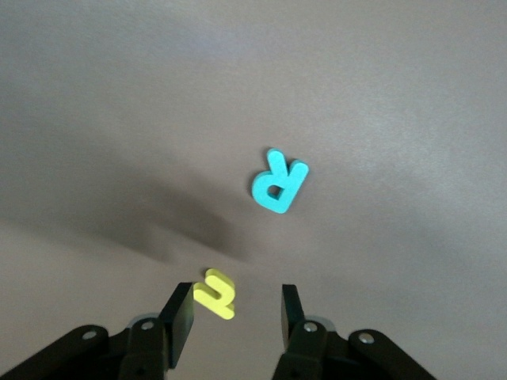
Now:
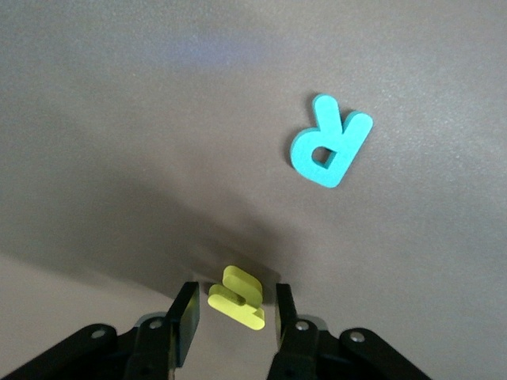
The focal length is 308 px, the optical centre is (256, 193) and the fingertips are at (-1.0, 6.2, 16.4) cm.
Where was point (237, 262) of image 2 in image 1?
[216, 265]
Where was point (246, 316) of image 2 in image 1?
[221, 308]
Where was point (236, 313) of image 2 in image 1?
[213, 305]
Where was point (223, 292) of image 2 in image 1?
[204, 288]
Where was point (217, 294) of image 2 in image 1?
[199, 289]
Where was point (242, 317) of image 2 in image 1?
[217, 309]
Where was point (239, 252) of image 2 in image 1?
[217, 257]
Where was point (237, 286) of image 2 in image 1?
[216, 285]
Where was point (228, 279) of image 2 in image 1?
[209, 279]
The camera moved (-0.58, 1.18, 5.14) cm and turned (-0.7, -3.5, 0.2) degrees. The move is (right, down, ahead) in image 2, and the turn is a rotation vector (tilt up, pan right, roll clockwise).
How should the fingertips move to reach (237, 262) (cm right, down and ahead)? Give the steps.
Same point in image 1: (216, 265)
Lens distortion: small
Corrected for the turn = (216, 265) rotated by (0.7, 3.5, -0.2) degrees = (235, 261)
Shift in x = 235 - 237 = -2 px, too small to triangulate
Depth ~ 15.5 cm
Right of the camera = (x - centre x) * depth / focal length = (237 - 256) * 15.5 / 308 = -1.0 cm
Down from the camera = (y - centre y) * depth / focal length = (262 - 193) * 15.5 / 308 = 3.5 cm
From the fingertips = (right, down, depth) - fingertips = (-1.0, 3.5, 15.5) - (-1.0, 6.2, 16.4) = (0.0, -2.7, -0.9) cm
Would the fingertips close on that exact spot? no
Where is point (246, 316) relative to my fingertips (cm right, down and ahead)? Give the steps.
Same point in image 1: (221, 308)
Lens distortion: small
Corrected for the turn = (221, 308) rotated by (0.7, 3.5, -0.2) degrees = (240, 303)
Shift in y = 303 - 316 = -13 px
Pixels from centre = 303 - 193 = 110 px
Depth = (focal length * move down - pixels from centre * move ahead) / shift = (308 * 1.18 - 110 * 5.14) / (-13) = (363.44 - 565.4) / (-13) = -201.96 / (-13) = 15.5 cm
Right of the camera = (x - centre x) * depth / focal length = (246 - 256) * 15.5 / 308 = -0.5 cm
Down from the camera = (y - centre y) * depth / focal length = (316 - 193) * 15.5 / 308 = 6.2 cm
From the fingertips = (right, down, depth) - fingertips = (-0.5, 6.2, 15.5) - (-1.0, 6.2, 16.4) = (0.5, 0.0, -0.9) cm
Would the fingertips close on that exact spot? yes
